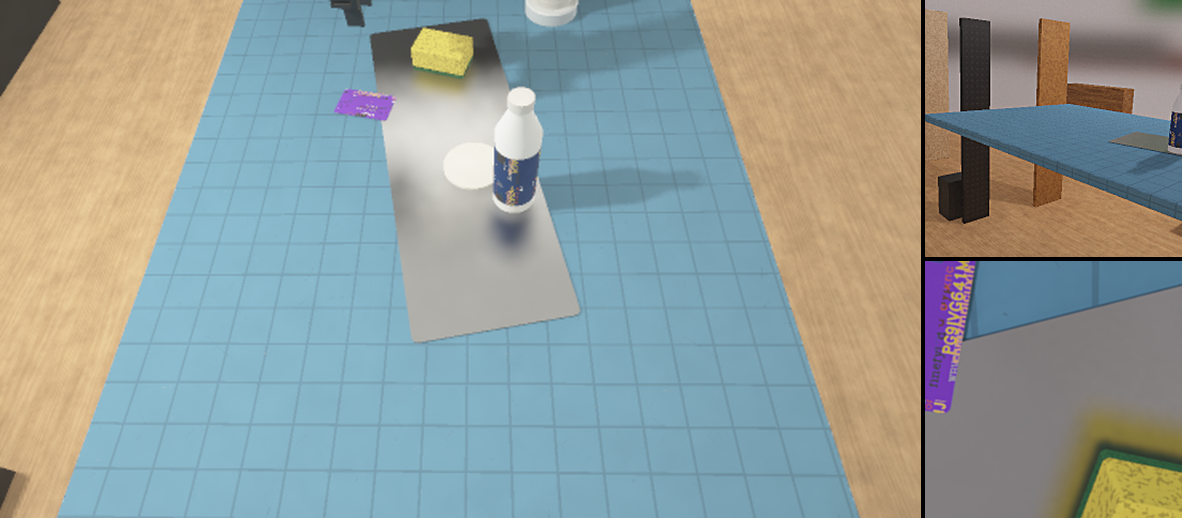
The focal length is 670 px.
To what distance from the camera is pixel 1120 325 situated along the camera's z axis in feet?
0.884

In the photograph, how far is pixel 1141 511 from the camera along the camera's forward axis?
260 mm

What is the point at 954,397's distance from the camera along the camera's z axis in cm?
27.4

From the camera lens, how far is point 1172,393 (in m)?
0.285

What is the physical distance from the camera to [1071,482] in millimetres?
299
